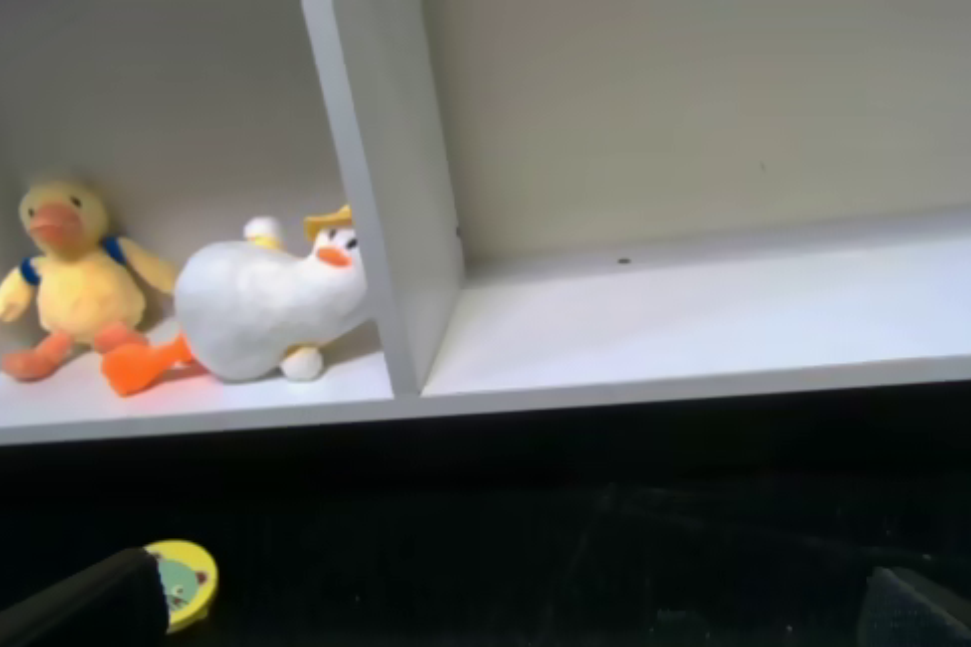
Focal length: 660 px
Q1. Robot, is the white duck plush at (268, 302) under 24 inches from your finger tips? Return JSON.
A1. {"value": true}

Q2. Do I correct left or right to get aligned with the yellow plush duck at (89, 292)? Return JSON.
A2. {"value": "left"}

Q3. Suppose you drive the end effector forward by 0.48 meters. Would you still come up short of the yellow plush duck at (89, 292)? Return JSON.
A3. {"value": false}

